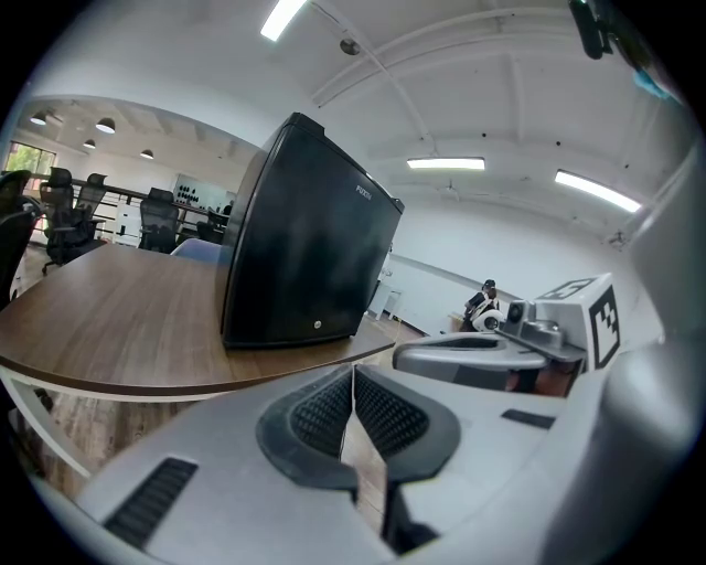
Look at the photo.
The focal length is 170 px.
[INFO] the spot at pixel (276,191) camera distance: 253 mm
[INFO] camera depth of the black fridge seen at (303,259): 336 mm
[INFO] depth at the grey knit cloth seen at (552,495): no grey knit cloth in this image
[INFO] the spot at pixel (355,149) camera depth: 3023 mm
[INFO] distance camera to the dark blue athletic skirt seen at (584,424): not visible
